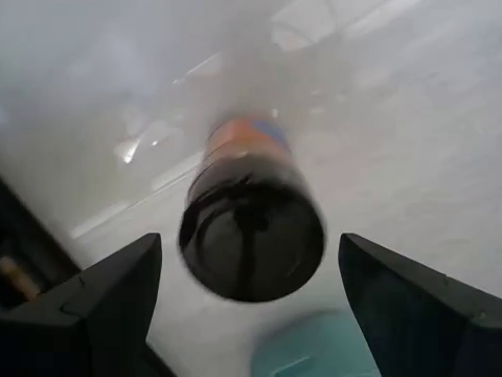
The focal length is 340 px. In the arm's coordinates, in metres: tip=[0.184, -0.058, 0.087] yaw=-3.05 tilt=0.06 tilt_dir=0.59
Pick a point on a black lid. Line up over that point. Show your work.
Black lid: at (251, 236)
Going straight down, the gripper lands at: (254, 250)
Offset right in the image ≈ -0.001 m
Offset up in the image ≈ 0.009 m
Image right, in the arm's axes = (cos(yaw), sin(yaw)) = (cos(-3.05), sin(-3.05)) = (-0.996, -0.091)
Image up, in the arm's axes = (-sin(yaw), cos(yaw)) = (0.091, -0.996)
Move = offset right · image right + offset up · image up = -0.001 · (-0.996, -0.091) + 0.009 · (0.091, -0.996) = (0.002, -0.009) m
Goal = tip + move = (0.184, -0.058) + (0.002, -0.009) = (0.186, -0.067) m
Distance to move = √(0.002² + (-0.009)²) = 0.009 m
Lined up to begin with (within 0.02 m)? 0.009 < 0.02, so yes
